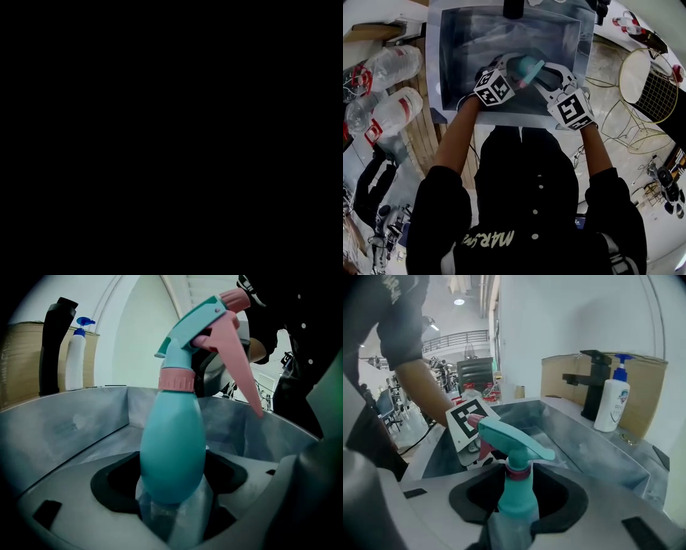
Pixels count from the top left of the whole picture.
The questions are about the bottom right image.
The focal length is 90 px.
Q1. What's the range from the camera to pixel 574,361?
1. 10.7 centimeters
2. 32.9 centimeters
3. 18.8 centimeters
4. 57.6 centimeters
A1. 2.

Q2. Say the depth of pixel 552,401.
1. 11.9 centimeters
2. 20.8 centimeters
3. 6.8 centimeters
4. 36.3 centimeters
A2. 4.

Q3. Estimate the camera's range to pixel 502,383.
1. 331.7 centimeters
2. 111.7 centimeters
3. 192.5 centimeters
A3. 2.

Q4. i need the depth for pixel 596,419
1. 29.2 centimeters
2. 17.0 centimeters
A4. 2.

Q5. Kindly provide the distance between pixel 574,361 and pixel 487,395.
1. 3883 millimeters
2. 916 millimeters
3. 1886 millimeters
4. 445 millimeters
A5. 2.

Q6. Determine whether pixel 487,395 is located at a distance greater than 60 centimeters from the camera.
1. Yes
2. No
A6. 1.

